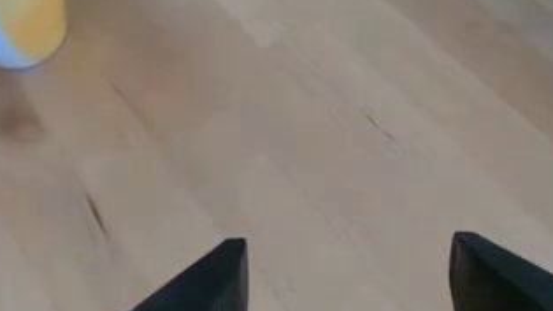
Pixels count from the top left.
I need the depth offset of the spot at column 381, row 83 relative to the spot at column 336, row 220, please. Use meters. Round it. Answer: 0.05
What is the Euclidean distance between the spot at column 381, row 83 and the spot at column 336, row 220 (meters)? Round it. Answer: 0.10
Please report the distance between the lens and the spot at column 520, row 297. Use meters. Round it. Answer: 0.08
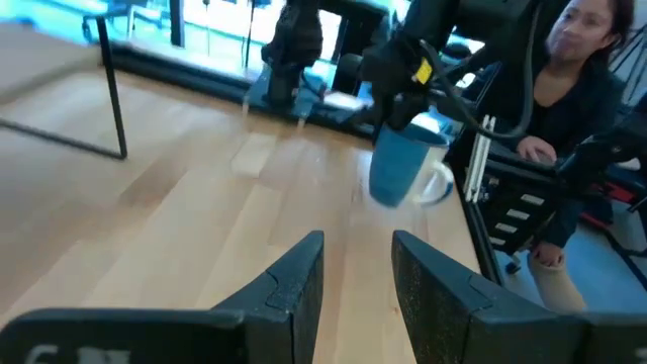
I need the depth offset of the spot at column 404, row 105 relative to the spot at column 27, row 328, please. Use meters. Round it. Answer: 0.36
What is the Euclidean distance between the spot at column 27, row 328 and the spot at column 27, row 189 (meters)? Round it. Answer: 0.46
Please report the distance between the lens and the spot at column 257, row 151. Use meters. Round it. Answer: 0.54
